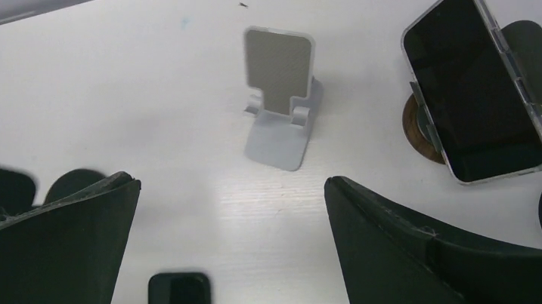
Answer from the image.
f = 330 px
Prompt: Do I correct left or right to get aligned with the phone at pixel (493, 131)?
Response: Looks like right.

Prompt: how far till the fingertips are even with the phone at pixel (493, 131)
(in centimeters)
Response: Around 7.6 centimeters to go.

